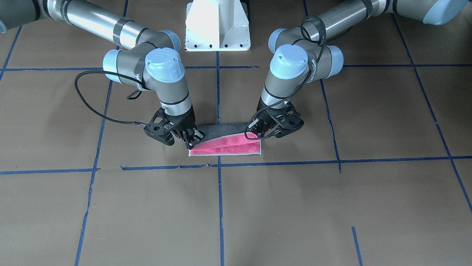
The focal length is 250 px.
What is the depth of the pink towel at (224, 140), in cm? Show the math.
Real size: about 10.6 cm
Edges: (224, 124), (225, 155)
Apparent size = sqrt((225 - 224)^2 + (155 - 124)^2) = 31 px
Distance = focal length * real size / apparent size = 250 * 10.6 / 31 = 85.5 cm
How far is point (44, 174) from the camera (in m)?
0.800
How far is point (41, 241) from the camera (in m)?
0.725
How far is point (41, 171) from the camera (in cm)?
80.7
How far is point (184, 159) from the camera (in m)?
0.842
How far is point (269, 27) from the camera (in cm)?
109.2
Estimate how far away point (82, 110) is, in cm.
89.3
